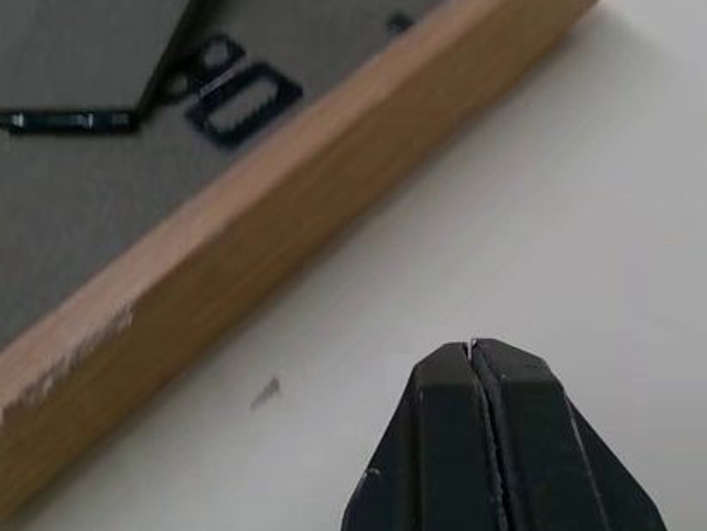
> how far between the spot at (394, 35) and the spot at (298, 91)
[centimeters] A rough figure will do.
2 cm.
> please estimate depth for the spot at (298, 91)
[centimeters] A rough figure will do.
14 cm.
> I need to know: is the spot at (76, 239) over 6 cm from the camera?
Yes.
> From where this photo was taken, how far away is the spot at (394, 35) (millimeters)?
140 mm.
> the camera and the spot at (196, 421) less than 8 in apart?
Yes.
